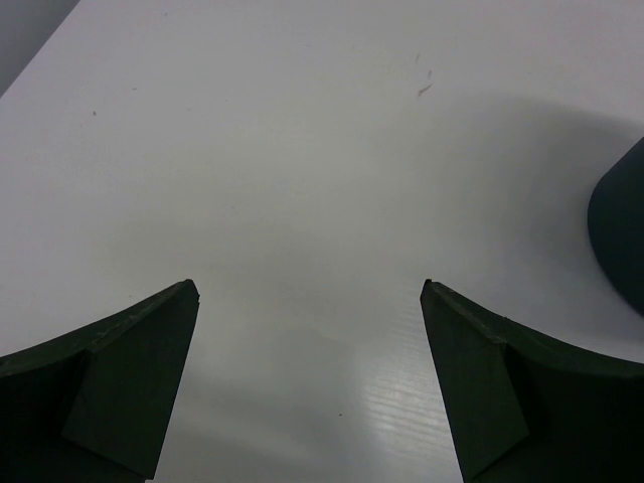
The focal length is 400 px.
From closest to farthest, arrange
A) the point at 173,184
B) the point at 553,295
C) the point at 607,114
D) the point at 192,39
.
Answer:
the point at 553,295
the point at 173,184
the point at 607,114
the point at 192,39

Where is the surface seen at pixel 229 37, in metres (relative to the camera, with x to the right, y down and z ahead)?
(-0.092, -0.196, 0.376)

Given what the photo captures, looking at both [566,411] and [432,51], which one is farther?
[432,51]

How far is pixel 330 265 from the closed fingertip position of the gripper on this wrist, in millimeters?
131

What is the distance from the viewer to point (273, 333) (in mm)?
259

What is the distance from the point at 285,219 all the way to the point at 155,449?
0.197 metres

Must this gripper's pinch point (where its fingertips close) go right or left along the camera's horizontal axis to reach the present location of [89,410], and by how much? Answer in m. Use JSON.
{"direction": "left", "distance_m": 0.043}

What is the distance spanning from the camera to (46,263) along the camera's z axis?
0.907 ft

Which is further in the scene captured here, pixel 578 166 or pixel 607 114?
pixel 607 114

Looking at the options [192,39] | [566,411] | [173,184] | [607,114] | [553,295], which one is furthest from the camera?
[192,39]

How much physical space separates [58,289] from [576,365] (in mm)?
304

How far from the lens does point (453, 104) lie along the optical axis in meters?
0.344

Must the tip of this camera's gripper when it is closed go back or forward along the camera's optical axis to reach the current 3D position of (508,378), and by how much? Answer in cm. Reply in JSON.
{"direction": "back", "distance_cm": 6.8}

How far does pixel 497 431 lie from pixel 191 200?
0.265 metres

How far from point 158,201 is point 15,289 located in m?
0.111

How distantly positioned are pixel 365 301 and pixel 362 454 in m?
0.093

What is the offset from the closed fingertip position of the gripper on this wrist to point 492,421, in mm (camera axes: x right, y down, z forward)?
(45, 22, -60)

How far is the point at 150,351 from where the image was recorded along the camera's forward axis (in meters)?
0.110

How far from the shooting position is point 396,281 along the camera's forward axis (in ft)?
0.903

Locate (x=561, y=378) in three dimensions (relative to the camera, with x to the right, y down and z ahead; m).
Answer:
(0.038, 0.022, 0.063)

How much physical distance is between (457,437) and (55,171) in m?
0.338

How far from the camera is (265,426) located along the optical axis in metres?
0.236

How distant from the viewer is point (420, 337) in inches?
10.20

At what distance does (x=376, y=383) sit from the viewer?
24.7 cm

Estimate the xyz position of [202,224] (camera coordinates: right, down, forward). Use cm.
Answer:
(-9.1, -1.3, 29.1)

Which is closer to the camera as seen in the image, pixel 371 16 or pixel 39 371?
pixel 39 371

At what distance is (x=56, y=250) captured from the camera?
28.1 cm
